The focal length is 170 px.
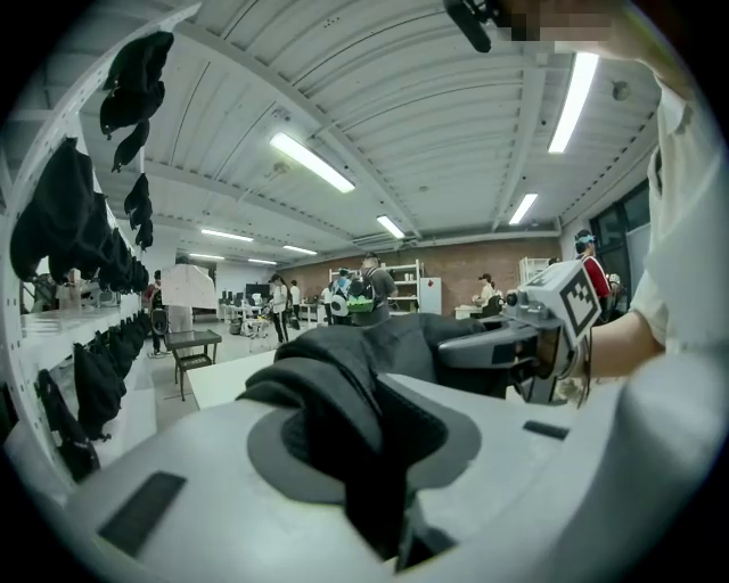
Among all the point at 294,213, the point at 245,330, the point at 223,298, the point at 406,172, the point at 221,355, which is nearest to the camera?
the point at 406,172

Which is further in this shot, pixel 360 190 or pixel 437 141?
pixel 360 190

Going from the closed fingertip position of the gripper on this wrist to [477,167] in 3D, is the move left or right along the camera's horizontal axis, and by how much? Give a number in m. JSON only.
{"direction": "right", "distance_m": 1.641}

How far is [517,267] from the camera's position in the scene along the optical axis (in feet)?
11.750

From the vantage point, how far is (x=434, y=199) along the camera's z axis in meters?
2.882

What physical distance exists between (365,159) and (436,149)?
3.011 ft

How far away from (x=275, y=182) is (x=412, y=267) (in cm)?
351.8

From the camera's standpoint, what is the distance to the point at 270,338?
12.894 ft

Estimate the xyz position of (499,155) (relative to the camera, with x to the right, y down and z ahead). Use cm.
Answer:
(179.1, -178.4, 154.0)

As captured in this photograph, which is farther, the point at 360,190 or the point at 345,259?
the point at 345,259

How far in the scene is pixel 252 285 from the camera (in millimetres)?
4830

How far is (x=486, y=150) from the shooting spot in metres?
1.531

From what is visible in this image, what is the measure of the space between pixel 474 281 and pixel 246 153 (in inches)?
206.82

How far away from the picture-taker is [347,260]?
5.008 metres

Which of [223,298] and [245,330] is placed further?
[223,298]

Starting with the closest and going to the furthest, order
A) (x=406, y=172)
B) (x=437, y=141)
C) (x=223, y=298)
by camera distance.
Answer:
(x=437, y=141) → (x=406, y=172) → (x=223, y=298)

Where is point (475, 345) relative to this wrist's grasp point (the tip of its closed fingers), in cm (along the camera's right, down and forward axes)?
(10.2, 0.0, 3.7)

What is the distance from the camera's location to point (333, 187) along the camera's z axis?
2.548 metres

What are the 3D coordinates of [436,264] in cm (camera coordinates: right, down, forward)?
(200.6, -71.2, 443.0)

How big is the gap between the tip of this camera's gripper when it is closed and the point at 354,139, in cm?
233.0

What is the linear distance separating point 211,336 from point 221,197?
2.458m

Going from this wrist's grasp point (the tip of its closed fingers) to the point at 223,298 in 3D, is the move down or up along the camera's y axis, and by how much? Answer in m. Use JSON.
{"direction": "down", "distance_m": 0.210}

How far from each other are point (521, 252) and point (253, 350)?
6.770 meters

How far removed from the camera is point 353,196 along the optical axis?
2.872 m

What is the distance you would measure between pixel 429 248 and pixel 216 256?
6493 mm

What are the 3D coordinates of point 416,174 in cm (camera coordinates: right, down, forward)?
(79.8, -174.4, 222.8)

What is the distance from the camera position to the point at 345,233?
15.123 ft
